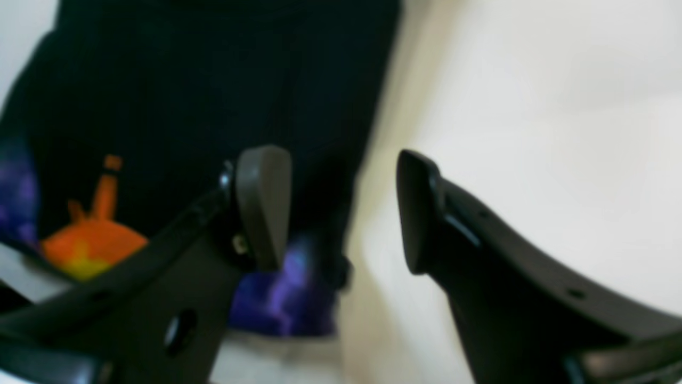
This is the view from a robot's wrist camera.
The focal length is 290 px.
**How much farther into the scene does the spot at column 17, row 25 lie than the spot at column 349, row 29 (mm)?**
Approximately 43 mm.

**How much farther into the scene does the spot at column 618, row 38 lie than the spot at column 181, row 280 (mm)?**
Approximately 105 mm.

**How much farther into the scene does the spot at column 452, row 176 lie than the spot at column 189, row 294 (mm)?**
Approximately 101 mm.

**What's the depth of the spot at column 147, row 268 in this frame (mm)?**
Approximately 60 mm.

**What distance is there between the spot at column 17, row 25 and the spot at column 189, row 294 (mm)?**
Approximately 282 mm.

